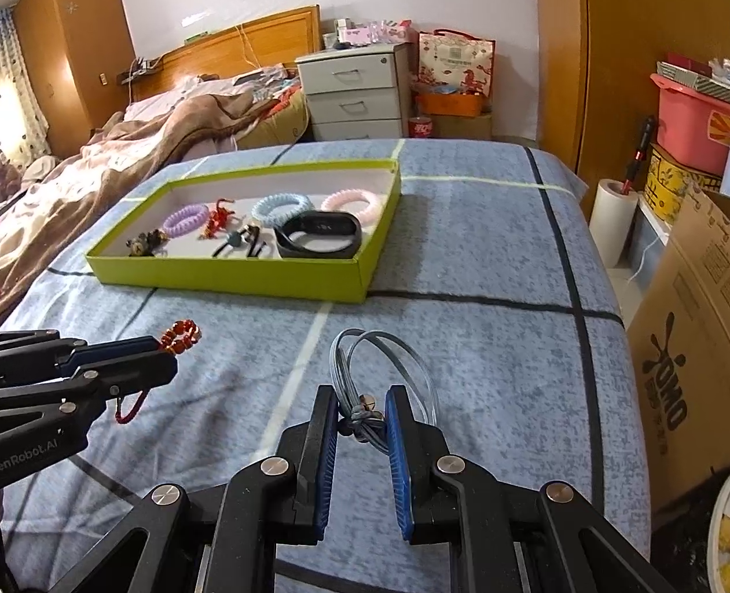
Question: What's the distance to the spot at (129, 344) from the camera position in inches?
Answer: 6.2

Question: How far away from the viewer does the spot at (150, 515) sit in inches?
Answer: 2.1

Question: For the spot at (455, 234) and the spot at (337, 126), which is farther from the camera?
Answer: spot at (337, 126)

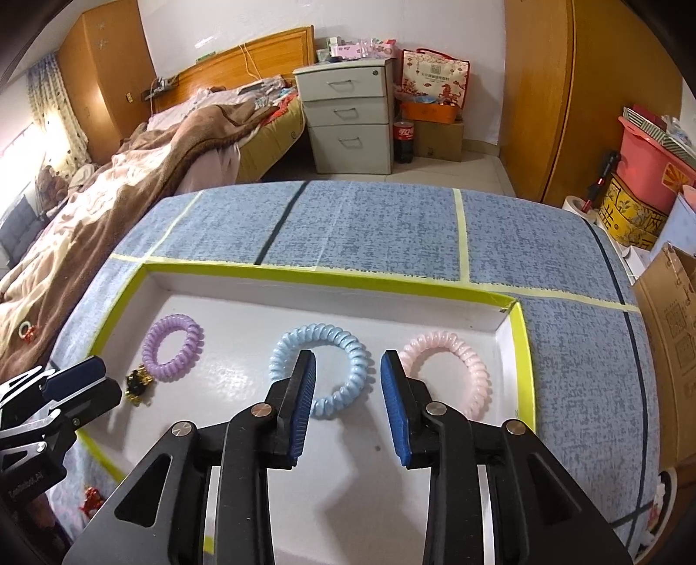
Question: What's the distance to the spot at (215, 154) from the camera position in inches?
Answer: 25.4

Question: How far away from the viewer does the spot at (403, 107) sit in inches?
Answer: 42.5

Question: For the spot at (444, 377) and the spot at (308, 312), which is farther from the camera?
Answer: spot at (308, 312)

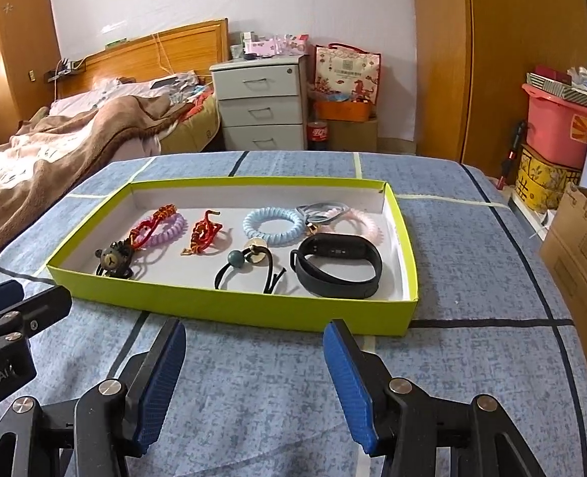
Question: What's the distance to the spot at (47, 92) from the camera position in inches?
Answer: 61.9

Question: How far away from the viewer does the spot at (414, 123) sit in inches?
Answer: 64.5

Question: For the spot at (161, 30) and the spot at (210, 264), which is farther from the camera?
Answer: spot at (161, 30)

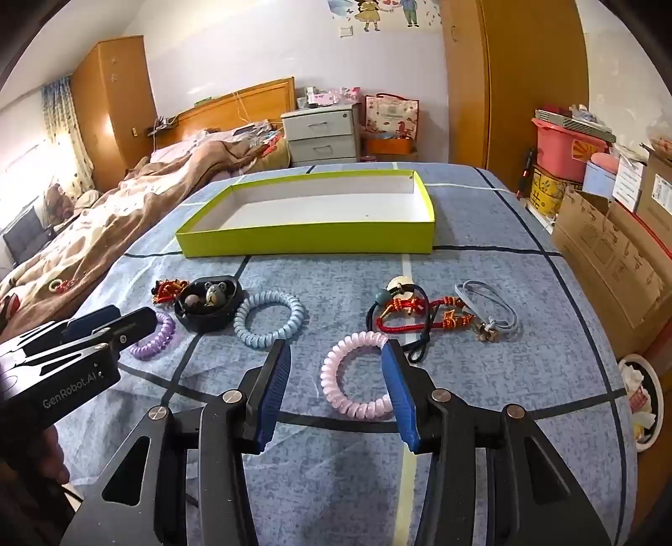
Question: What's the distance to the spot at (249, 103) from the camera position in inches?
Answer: 57.7

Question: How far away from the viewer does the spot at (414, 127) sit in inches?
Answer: 53.5

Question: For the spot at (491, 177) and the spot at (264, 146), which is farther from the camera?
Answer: spot at (264, 146)

